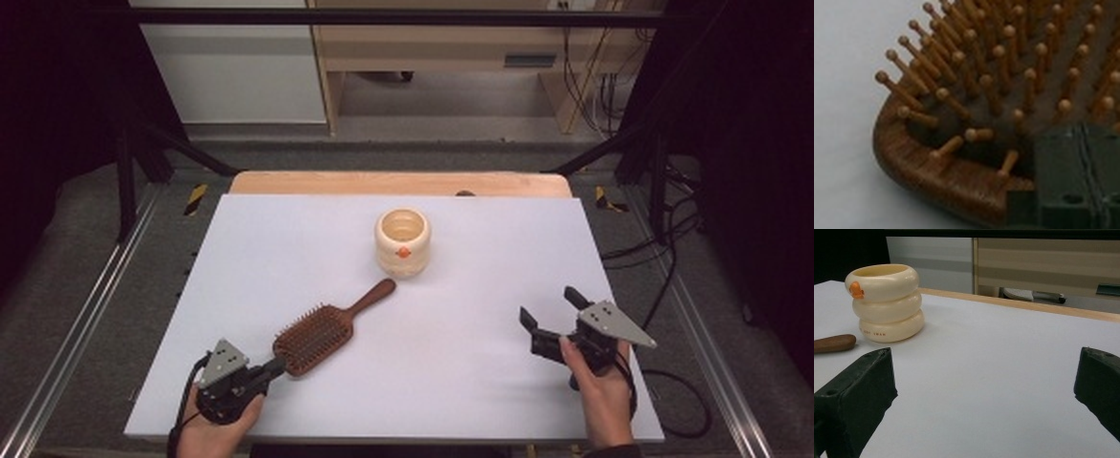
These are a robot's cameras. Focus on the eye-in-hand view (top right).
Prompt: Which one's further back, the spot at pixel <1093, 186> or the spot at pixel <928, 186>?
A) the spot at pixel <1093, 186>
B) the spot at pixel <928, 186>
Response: B

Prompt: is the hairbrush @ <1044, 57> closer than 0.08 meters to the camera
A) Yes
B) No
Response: B

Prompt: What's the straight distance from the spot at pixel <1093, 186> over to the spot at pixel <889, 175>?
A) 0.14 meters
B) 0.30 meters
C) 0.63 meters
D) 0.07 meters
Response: D

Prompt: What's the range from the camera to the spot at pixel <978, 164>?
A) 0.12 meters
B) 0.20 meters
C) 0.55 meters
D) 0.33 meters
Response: A

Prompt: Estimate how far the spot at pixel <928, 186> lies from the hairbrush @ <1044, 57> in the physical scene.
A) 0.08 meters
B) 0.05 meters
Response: B

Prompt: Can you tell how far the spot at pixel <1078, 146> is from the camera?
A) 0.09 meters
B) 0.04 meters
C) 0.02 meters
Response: A

